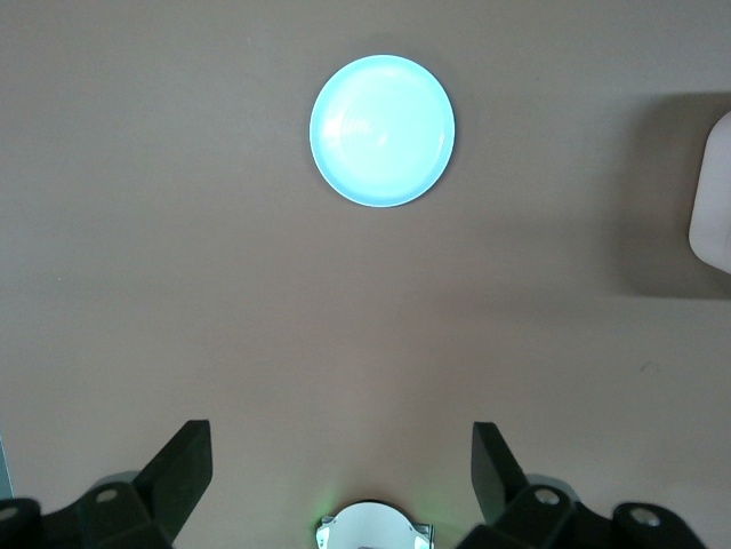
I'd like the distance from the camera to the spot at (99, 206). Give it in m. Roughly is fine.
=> 0.64 metres.
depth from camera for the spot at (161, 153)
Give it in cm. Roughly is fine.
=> 61 centimetres.
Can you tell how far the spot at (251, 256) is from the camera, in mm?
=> 639 millimetres.
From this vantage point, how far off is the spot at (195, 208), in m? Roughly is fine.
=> 0.63 metres.
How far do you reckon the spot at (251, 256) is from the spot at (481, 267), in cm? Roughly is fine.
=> 33 centimetres.
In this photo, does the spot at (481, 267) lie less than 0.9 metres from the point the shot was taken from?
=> Yes.
